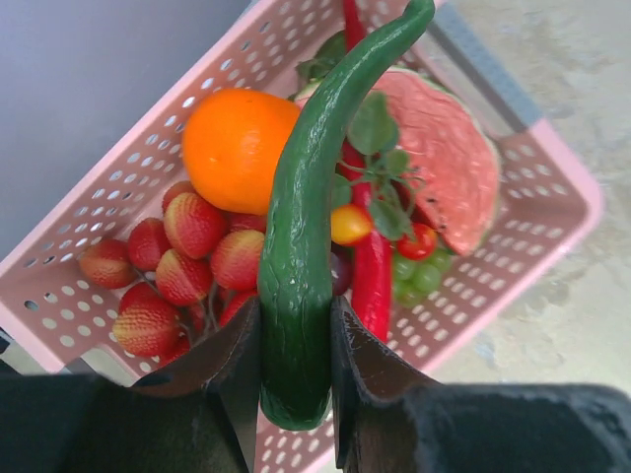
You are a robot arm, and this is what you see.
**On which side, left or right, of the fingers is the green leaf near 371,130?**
Right.

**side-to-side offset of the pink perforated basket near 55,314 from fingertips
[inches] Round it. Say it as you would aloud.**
Left by six inches.

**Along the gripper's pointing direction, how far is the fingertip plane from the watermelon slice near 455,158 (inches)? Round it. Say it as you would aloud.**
Four inches.

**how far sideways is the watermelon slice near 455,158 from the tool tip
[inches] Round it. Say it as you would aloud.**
Right by four inches.

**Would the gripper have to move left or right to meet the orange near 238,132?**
Left.

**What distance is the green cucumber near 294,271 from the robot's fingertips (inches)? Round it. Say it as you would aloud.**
One inch.

